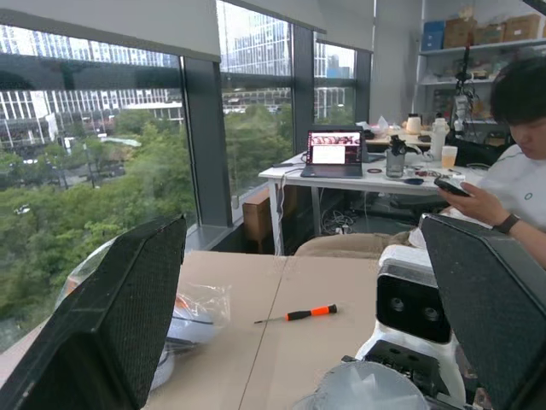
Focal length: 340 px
Using depth, how far is point (480,331) from point (489,286)? Roughly is fine. 1 centimetre
Using depth, how far is point (415,274) from point (378,243)? Roughly is fine. 107 centimetres
Using depth, how far is point (183,306) from point (500,209)? Roughly is fine. 76 centimetres
